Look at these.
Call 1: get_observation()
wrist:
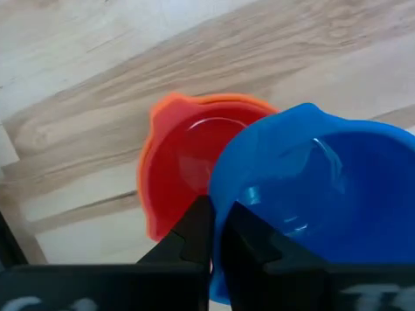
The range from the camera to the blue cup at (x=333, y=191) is 5.0 in.
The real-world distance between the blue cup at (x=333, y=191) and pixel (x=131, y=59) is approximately 5.1 in.
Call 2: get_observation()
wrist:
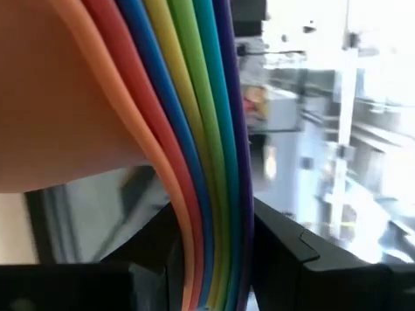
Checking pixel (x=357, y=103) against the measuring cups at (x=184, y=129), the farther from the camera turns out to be pixel (x=357, y=103).
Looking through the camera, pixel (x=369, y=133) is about 123.0 in away.
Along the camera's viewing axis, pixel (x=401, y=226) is 112.4 in out.
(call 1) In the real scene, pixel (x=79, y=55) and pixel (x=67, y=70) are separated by 0.4 in, point to point.
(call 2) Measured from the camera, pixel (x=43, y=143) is 2.8 in away.
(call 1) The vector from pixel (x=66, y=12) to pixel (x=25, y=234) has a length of 5.9 in.
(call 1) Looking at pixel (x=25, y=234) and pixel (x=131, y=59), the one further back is pixel (x=25, y=234).
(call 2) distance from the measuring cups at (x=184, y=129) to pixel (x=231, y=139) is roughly 0.5 in
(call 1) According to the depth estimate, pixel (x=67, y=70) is 6.4 in from the camera.
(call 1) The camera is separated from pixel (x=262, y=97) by 7.1 in.
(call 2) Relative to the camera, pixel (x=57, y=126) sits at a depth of 2.7 in.
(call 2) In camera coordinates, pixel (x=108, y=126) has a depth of 2.8 in.
